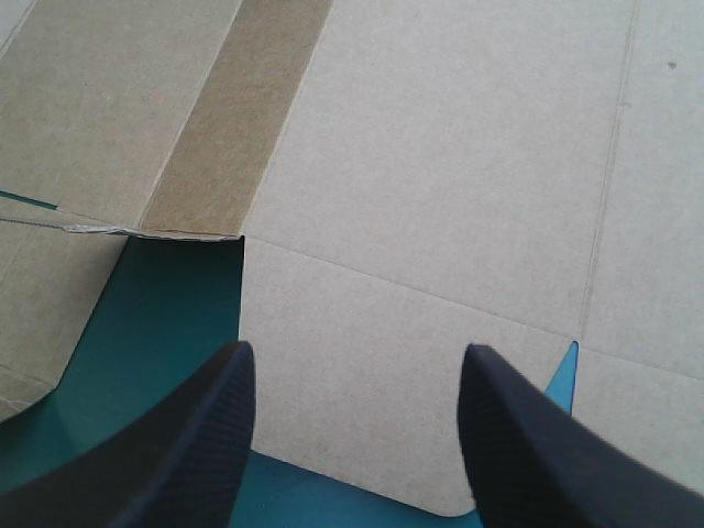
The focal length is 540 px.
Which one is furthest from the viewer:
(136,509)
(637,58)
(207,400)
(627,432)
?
(637,58)

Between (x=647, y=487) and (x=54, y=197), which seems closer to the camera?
(x=647, y=487)

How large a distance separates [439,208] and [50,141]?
0.269 m

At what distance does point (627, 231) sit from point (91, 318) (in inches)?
12.11

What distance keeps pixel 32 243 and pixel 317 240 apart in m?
0.185

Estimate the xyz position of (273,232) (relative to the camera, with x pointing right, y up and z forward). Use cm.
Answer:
(-4.5, 0.3, 31.2)

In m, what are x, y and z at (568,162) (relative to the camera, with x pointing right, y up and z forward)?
(0.125, 0.044, 0.315)

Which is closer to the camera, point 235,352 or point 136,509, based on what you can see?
point 136,509

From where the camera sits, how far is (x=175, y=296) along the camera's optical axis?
0.319 m

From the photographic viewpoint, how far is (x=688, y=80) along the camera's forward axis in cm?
32.5

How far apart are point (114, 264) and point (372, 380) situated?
172 millimetres

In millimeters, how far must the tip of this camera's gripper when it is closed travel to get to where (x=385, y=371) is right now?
162

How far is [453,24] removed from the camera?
0.365 metres

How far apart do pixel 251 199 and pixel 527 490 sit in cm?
25.8

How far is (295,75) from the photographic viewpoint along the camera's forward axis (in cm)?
35.7

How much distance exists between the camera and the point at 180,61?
0.386 m

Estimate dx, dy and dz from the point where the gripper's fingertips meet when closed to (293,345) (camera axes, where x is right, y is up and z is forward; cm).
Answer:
(-3.2, -2.4, 16.3)

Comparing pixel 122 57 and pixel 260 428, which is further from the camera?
pixel 122 57

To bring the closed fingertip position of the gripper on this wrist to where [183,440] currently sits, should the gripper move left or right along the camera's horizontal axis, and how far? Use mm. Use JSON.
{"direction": "left", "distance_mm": 26}

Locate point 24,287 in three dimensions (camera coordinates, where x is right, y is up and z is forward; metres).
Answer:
(-0.198, -0.030, 0.334)

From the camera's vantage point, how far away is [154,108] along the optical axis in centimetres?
37.3

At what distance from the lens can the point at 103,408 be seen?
30.0 cm

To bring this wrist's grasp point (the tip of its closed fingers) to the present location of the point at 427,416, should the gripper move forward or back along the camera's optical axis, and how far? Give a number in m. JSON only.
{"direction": "forward", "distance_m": 0.149}

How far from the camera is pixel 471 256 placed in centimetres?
30.0

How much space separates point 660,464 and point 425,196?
0.175 m

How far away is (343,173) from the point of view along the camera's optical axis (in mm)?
323

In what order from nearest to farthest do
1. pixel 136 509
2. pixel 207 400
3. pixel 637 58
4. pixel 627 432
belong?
pixel 136 509, pixel 207 400, pixel 627 432, pixel 637 58
